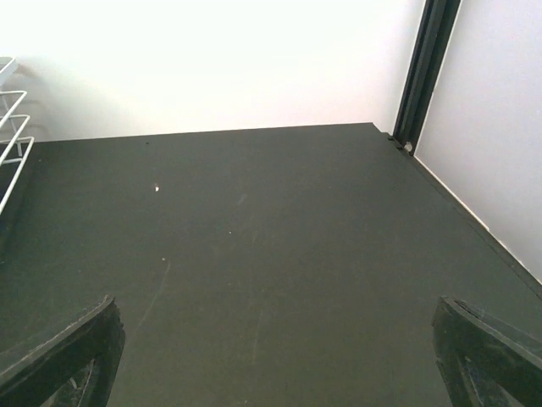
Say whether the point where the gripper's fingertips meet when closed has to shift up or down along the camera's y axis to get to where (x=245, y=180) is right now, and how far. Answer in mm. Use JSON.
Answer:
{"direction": "up", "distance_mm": 61}

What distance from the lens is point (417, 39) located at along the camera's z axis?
440 millimetres

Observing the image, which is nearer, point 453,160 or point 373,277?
point 373,277

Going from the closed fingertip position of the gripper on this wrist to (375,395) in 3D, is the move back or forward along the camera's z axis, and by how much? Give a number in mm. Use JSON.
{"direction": "forward", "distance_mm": 99}

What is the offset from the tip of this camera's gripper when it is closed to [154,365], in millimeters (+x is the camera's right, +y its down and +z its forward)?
(-75, 69, 113)

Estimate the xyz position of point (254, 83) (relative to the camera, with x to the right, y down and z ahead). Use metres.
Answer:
(-0.018, -0.167, 0.458)

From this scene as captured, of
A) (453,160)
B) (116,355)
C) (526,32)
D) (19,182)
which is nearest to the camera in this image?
(116,355)

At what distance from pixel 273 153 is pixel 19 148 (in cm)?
33.6

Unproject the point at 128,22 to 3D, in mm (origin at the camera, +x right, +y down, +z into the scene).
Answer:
(-168, -219, 395)

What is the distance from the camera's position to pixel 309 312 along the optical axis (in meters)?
0.242

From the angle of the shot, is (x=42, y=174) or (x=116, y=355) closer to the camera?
(x=116, y=355)

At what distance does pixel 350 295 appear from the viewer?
0.254 m

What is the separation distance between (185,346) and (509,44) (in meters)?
0.413

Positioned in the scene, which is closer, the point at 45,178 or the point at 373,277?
the point at 373,277

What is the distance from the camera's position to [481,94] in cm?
37.4

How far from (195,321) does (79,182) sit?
245mm

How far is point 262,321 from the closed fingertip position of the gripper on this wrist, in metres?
0.148

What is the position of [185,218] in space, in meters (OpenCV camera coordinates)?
(-0.081, 0.014, 0.328)

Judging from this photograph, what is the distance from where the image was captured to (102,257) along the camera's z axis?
0.935 ft

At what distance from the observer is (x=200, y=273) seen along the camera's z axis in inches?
10.67

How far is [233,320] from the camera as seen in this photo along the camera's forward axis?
0.775ft

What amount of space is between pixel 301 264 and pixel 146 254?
13.4 centimetres

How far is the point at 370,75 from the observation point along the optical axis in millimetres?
472

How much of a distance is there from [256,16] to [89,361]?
428 mm

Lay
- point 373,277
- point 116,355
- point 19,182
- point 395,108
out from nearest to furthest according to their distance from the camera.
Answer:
point 116,355 < point 373,277 < point 19,182 < point 395,108

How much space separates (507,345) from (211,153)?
40.0 centimetres

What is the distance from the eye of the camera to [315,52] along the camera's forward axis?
0.444m
